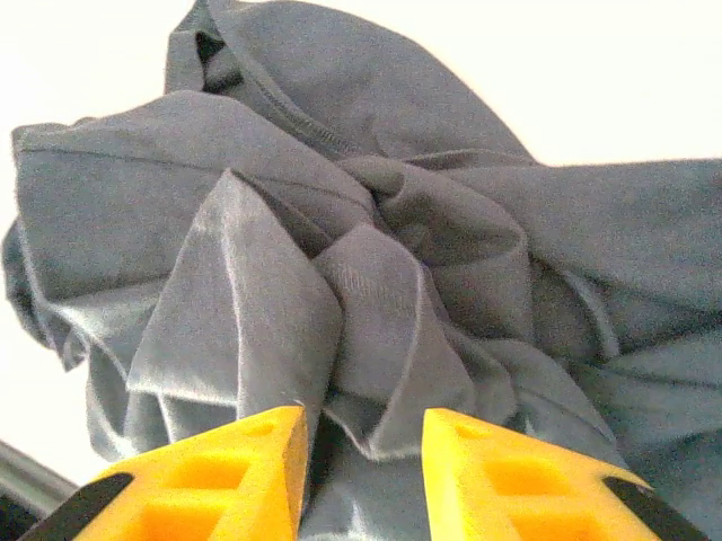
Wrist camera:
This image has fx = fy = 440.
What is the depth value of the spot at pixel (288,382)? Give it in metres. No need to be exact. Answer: Its depth is about 0.13 metres.
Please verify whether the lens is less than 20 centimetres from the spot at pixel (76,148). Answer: yes
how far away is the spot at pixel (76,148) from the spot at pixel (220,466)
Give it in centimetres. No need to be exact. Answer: Roughly 14 centimetres.
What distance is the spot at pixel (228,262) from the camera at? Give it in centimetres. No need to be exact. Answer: Its depth is about 14 centimetres.
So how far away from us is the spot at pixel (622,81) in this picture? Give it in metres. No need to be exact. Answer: The spot at pixel (622,81) sits about 0.17 metres away.
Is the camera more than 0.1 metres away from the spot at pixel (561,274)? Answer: yes
